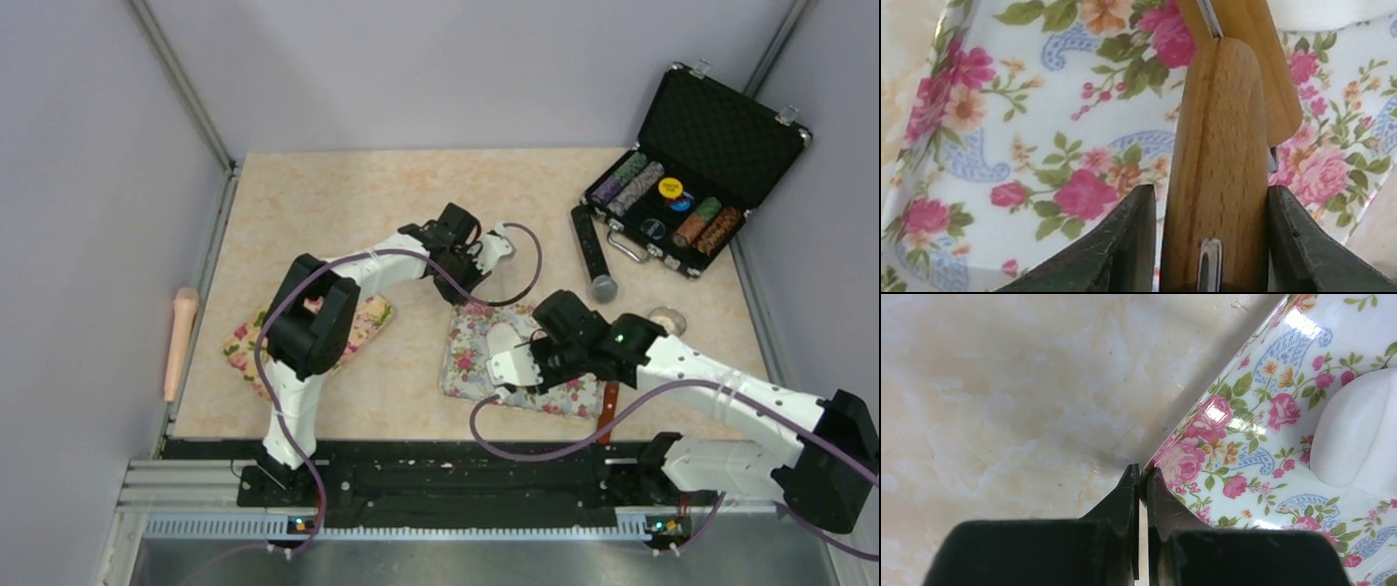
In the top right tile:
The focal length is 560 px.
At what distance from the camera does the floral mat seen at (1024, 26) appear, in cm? 20.4 cm.
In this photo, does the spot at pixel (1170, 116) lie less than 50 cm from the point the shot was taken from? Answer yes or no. Yes.
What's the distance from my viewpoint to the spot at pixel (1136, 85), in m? 0.226 m.
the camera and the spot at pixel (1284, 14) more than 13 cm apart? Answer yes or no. Yes.
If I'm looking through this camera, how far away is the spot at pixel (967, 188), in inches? 9.2 in.
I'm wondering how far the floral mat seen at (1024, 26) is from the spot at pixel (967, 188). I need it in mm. 71 mm.
